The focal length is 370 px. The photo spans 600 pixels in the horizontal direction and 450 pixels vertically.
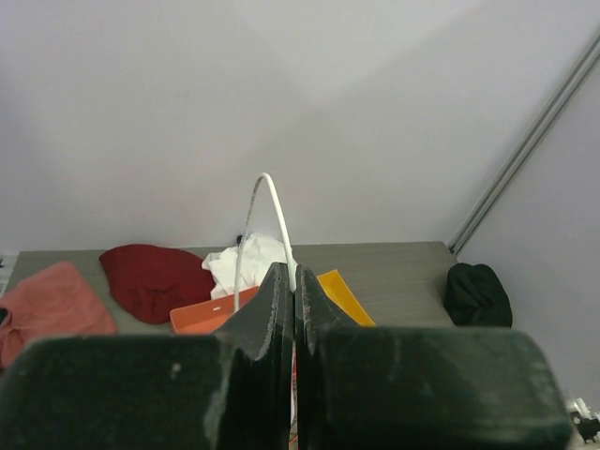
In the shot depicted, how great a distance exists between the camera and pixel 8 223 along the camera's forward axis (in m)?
0.72

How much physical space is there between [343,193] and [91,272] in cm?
58.6

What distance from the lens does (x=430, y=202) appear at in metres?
0.99

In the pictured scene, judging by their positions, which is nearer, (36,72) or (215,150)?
(36,72)

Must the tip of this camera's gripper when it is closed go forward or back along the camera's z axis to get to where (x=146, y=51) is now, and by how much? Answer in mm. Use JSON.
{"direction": "forward", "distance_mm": 425}

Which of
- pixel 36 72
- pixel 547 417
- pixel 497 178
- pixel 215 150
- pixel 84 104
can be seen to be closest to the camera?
pixel 547 417

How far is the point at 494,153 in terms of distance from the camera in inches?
36.28

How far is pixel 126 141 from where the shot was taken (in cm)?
66.7

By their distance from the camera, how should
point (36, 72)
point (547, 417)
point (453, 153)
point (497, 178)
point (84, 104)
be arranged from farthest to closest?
point (497, 178)
point (453, 153)
point (84, 104)
point (36, 72)
point (547, 417)

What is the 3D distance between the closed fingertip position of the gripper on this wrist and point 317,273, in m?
0.78

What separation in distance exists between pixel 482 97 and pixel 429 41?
205 mm

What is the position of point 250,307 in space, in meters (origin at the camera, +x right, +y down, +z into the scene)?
(-0.013, 0.021, 0.095)

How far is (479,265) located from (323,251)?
440 millimetres

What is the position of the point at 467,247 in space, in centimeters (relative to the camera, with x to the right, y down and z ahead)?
(50.2, 6.1, 110.7)

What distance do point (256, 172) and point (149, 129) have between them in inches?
8.84

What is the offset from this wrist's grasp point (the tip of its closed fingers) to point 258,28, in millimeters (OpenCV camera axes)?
(-66, -340, 444)

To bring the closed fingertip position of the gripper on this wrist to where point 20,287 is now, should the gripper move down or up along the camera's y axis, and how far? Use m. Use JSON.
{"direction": "down", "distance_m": 0.075}

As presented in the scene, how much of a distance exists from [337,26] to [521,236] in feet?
2.28

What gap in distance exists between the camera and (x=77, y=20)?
0.53m

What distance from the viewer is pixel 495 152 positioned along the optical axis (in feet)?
3.02

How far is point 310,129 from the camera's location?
2.448ft

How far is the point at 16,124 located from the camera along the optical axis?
0.60 meters

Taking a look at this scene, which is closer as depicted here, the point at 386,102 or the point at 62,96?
the point at 62,96

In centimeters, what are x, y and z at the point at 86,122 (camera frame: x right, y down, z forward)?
(-36.8, -17.9, 62.6)

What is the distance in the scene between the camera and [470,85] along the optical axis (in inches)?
30.12

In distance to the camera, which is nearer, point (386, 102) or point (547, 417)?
point (547, 417)

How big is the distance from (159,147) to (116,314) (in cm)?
33.5
